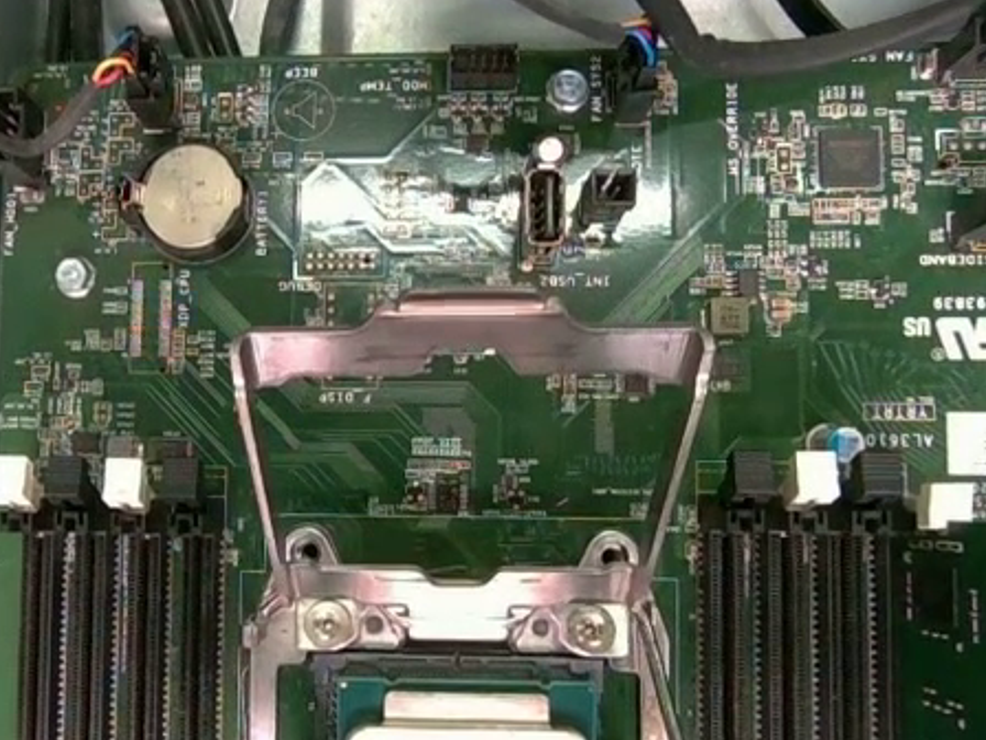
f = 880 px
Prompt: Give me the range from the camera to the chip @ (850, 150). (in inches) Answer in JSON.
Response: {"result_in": 6}

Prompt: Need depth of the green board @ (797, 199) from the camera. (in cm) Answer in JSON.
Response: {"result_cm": 16}

